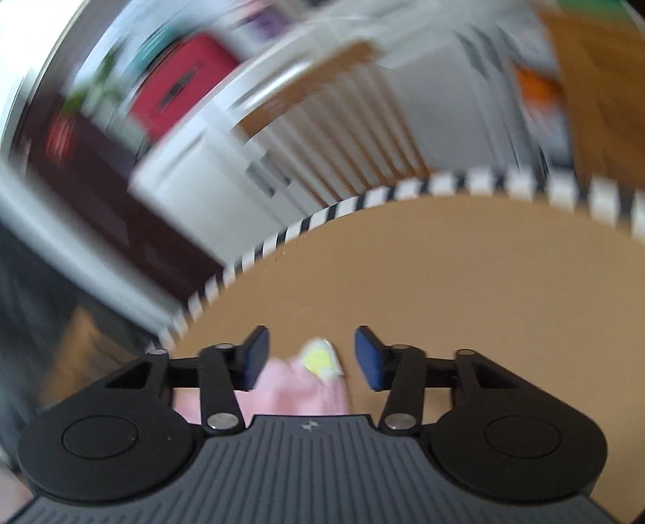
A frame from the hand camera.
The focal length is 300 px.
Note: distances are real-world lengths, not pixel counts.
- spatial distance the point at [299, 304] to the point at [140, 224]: 64.0 in
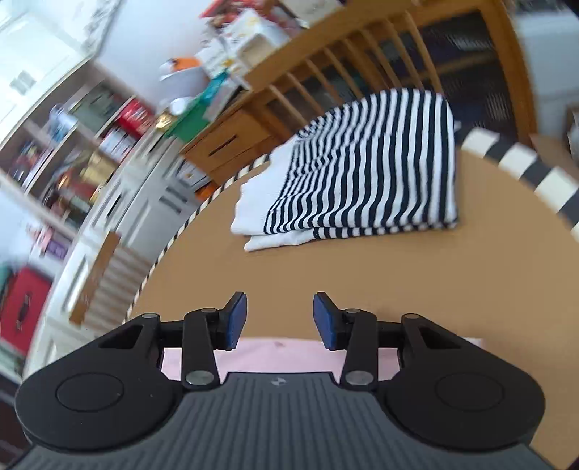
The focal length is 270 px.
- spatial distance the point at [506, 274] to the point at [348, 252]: 4.8 in
